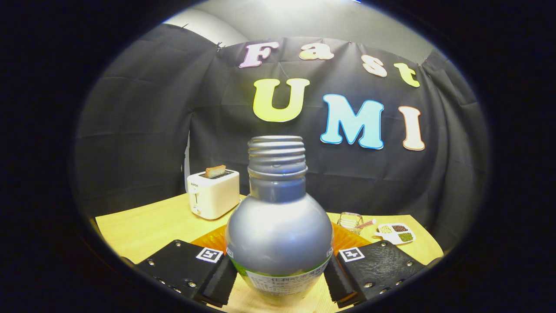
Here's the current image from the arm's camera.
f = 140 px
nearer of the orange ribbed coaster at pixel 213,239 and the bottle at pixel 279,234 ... The bottle.
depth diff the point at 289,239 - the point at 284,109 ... -65 centimeters.
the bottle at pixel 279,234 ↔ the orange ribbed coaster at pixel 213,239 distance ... 6 centimeters.
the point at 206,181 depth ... 42 centimeters.
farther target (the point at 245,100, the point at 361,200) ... The point at 245,100.
